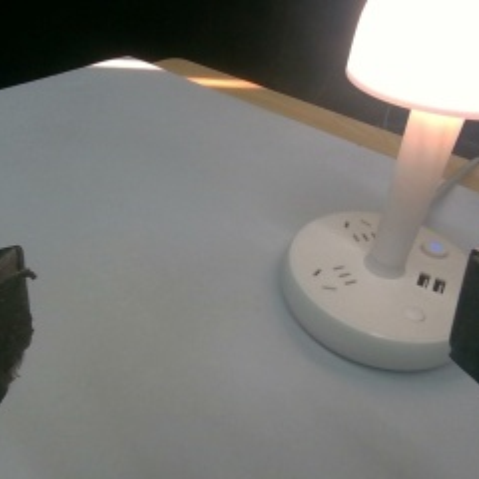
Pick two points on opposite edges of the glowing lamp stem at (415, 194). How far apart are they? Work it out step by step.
True size ≈ 2.1 cm
Endpoints: (392, 187), (431, 200)
Apparent size = √((431 − 392)² + (200 − 187)²) = 41 px
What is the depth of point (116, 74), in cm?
60.0
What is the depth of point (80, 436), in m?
0.210
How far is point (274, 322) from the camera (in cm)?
26.6
